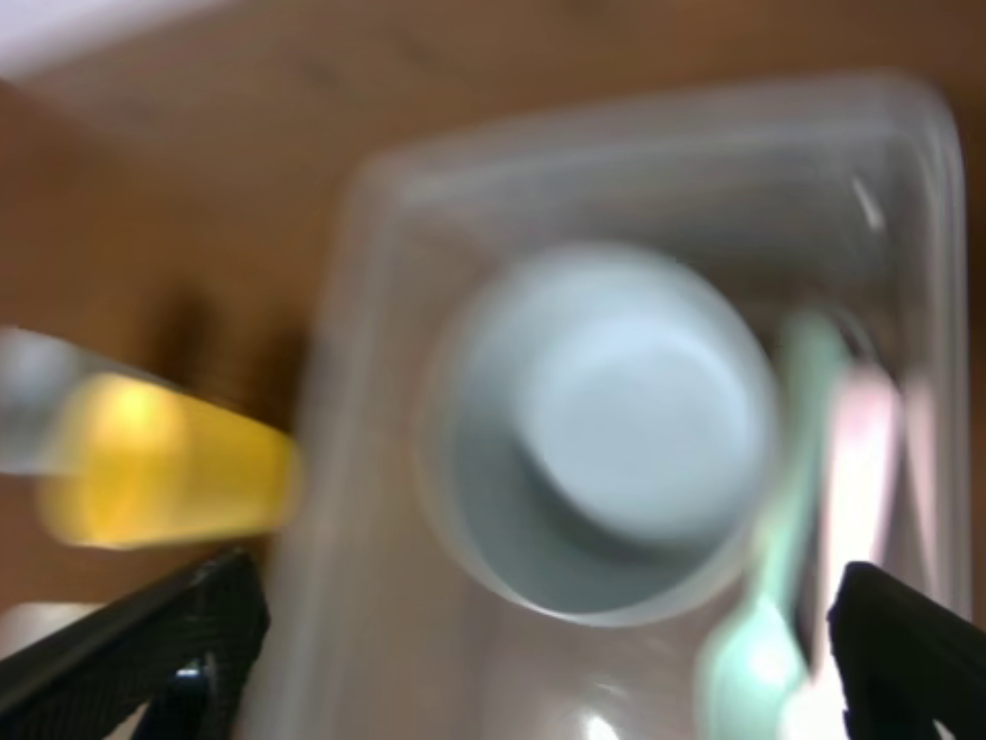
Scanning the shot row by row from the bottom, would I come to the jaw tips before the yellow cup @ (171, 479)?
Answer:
yes
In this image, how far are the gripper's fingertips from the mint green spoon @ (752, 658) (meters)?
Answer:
about 0.170 meters
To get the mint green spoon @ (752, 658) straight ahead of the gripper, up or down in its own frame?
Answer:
down
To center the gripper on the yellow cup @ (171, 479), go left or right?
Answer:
left
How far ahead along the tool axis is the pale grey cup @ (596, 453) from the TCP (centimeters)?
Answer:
about 16.4 centimeters
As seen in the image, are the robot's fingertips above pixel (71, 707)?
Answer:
yes
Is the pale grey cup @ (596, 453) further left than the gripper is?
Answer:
no
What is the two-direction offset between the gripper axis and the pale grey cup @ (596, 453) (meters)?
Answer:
0.023 meters right and 0.075 meters down
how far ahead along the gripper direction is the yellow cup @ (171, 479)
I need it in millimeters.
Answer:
about 176 millimeters
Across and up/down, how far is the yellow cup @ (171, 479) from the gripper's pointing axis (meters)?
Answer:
0.166 meters left and 0.098 meters down
